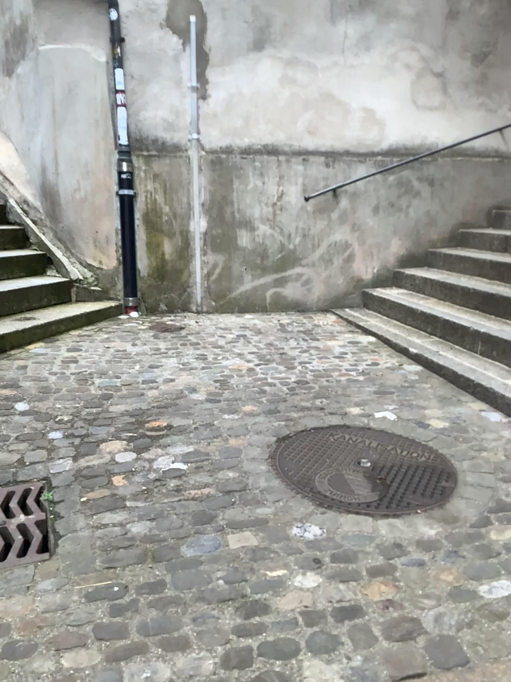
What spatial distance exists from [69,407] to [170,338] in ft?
4.13

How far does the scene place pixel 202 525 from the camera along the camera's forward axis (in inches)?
71.0

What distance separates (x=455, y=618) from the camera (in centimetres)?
142

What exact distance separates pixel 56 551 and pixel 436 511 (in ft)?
4.01

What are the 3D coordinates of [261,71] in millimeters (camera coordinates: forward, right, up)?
(4605, 52, 2137)

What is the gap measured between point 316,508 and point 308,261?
10.5 ft

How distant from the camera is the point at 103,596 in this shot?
147cm

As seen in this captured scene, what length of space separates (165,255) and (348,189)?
1.66m

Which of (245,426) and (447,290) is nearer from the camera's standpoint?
(245,426)

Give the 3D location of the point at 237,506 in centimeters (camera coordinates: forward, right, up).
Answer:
(191, -6, -59)

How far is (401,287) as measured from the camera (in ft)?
15.6

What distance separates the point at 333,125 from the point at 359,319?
1.71 m

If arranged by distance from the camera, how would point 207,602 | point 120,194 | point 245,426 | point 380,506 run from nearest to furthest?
1. point 207,602
2. point 380,506
3. point 245,426
4. point 120,194

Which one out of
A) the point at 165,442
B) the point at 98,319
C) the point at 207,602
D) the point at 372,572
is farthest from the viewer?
the point at 98,319

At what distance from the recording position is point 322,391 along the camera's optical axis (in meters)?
2.97

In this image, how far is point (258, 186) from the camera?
4.69 metres

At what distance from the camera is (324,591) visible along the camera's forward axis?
150cm

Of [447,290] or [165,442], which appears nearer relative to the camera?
[165,442]

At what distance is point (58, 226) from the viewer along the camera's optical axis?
4.60m

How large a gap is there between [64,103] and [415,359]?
329 cm

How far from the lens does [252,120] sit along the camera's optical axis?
4.63 meters

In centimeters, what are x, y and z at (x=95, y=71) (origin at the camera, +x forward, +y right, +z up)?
(434, -122, 201)
